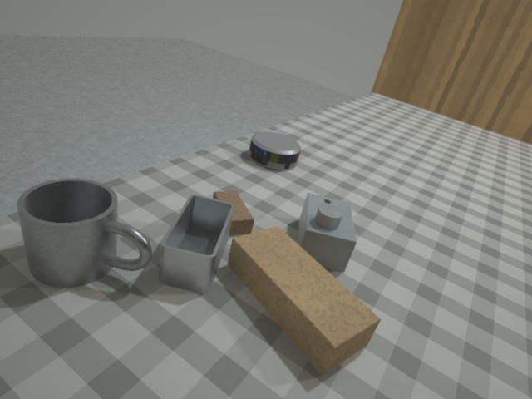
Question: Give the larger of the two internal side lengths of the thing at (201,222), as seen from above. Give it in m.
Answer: 0.09

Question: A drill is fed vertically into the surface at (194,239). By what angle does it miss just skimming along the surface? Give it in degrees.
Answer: 90

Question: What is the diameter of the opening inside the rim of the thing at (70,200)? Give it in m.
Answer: 0.06

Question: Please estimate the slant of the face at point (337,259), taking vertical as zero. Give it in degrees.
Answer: 0

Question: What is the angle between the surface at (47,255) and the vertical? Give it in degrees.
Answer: 1

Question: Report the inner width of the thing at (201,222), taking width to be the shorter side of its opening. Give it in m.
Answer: 0.04

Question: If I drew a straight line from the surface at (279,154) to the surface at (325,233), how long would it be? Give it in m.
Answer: 0.22

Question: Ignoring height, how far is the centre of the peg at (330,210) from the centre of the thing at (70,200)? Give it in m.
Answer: 0.25

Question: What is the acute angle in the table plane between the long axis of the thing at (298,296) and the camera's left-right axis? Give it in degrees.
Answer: 53

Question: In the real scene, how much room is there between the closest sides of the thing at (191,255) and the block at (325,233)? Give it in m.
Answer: 0.08

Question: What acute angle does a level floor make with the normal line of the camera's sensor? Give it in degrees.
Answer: 30

